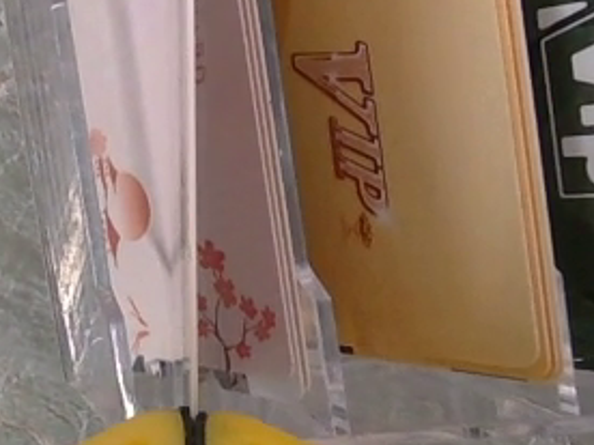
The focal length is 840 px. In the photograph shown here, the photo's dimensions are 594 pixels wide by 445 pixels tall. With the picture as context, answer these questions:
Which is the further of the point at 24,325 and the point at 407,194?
the point at 24,325

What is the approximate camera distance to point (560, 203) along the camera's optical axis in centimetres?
13.5

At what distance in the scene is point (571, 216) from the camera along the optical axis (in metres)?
0.135

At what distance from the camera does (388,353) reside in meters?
0.141

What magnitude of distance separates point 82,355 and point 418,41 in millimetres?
100

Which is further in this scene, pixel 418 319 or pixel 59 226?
pixel 59 226

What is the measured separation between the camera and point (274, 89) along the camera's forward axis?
126 millimetres

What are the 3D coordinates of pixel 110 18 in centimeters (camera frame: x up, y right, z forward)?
(3.0, -2.7, 11.9)

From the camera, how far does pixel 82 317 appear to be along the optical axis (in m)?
0.177

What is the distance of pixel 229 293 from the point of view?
0.450ft

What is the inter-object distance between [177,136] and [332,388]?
4.9cm

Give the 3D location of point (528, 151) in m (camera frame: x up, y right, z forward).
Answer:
(0.010, 0.032, 0.122)

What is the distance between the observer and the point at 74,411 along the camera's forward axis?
18.0 centimetres

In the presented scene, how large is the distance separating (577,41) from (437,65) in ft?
0.070

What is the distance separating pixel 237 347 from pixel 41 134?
66 millimetres

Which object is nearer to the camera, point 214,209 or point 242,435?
point 242,435

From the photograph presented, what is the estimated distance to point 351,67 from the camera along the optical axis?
0.425ft

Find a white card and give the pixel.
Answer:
(190, 127)

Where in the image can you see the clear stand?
[46,173]
